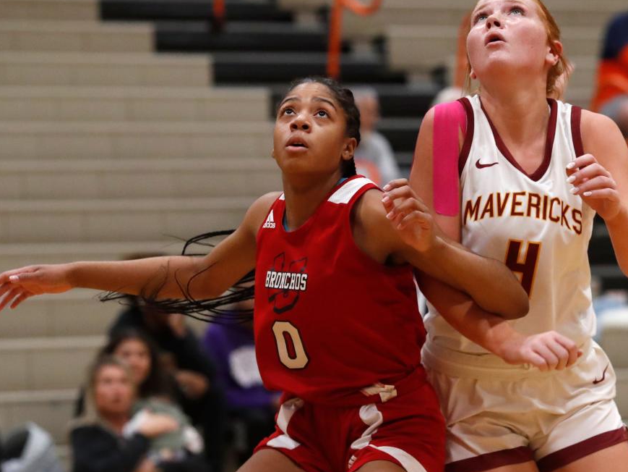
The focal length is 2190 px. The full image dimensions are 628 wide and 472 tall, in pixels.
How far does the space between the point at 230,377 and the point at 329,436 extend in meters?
5.96

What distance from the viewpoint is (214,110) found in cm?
1481

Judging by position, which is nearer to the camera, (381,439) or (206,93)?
(381,439)

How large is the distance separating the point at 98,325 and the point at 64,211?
1027 mm

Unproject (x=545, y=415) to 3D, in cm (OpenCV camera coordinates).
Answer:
(53, 41, 502)

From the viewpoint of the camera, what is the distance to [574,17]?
17.3 m

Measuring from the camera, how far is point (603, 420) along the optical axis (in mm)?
5023

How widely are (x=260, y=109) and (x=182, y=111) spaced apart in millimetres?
613

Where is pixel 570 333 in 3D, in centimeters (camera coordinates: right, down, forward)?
(59, 22, 506)

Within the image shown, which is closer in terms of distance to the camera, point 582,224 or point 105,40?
point 582,224

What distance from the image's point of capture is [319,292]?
16.2 ft

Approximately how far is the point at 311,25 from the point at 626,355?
5.80m

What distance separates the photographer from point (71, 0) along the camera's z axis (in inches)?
626

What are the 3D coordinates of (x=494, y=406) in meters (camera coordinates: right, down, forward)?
(0.41, 0.39, 5.00)

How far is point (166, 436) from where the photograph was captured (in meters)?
9.87

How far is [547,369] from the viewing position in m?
4.49

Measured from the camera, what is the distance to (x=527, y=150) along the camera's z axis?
16.6 ft

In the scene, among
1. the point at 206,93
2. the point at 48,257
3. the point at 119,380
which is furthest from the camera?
the point at 206,93

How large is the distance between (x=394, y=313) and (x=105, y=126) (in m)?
9.35

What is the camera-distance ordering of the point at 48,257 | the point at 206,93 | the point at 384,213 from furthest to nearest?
the point at 206,93, the point at 48,257, the point at 384,213

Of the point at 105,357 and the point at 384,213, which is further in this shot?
the point at 105,357

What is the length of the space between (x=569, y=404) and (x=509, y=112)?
69 cm

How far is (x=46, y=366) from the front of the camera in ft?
37.1
